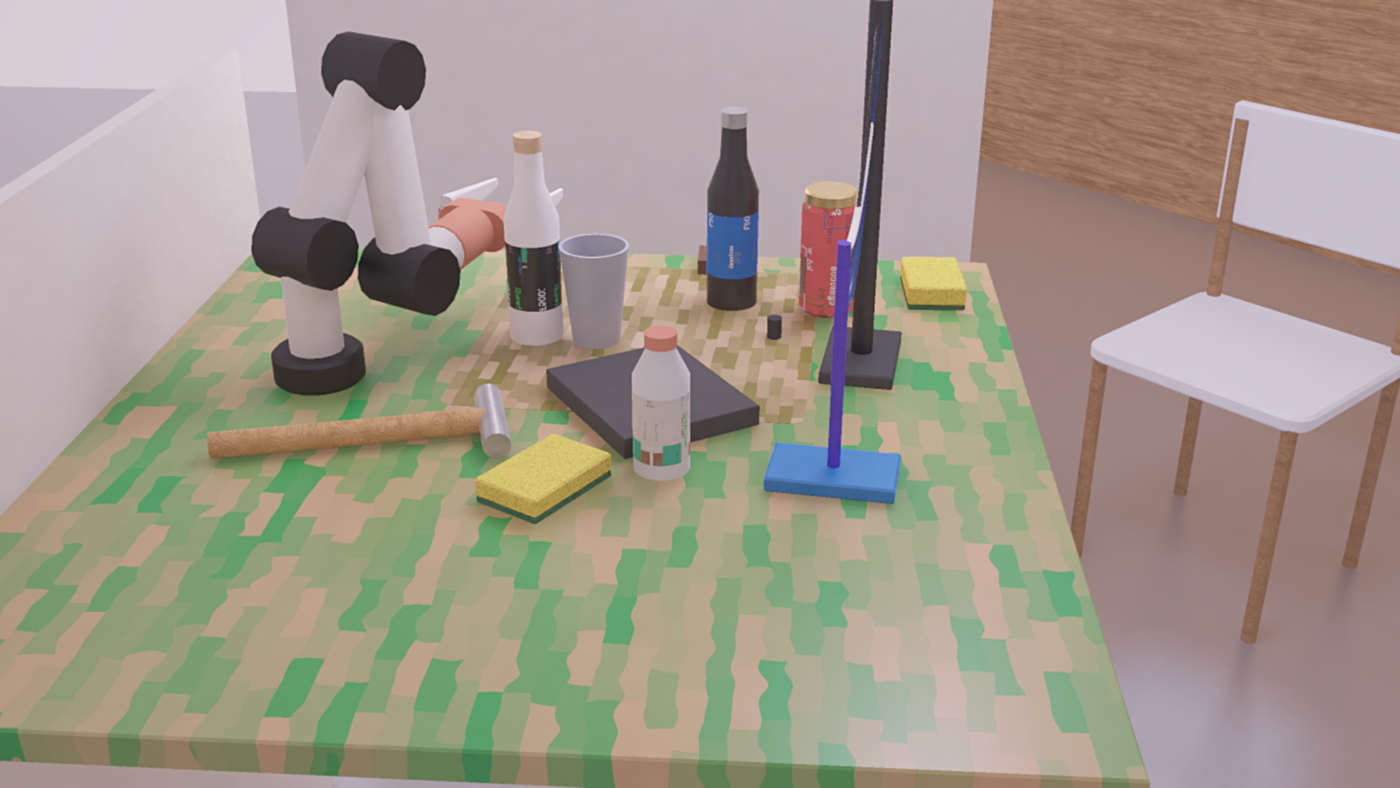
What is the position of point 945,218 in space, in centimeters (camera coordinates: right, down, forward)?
(35.0, -25.0, 210.3)

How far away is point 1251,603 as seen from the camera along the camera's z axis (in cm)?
264.4

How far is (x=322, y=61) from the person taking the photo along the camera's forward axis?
1506 millimetres

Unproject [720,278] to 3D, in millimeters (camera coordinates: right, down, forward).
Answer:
(24, -134, 1713)

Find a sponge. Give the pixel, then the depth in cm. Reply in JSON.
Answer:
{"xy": [543, 478], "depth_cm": 131.6}

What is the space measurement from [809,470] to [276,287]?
781 mm

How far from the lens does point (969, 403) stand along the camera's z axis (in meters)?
1.51

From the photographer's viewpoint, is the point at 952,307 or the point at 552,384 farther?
the point at 952,307

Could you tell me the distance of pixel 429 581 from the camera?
3.967 ft

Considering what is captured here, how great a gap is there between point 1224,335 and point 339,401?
1.87 meters

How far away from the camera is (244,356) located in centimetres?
160.7

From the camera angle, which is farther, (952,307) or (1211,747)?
(1211,747)

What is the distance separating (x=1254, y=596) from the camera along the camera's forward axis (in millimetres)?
2635

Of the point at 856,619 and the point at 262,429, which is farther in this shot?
the point at 262,429

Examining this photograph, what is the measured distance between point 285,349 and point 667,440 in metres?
0.46

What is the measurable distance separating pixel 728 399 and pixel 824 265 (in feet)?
0.93

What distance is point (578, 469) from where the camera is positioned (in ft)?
4.37

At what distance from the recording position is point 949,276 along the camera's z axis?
5.750 feet

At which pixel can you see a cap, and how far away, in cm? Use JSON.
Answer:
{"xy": [774, 327], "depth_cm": 164.5}
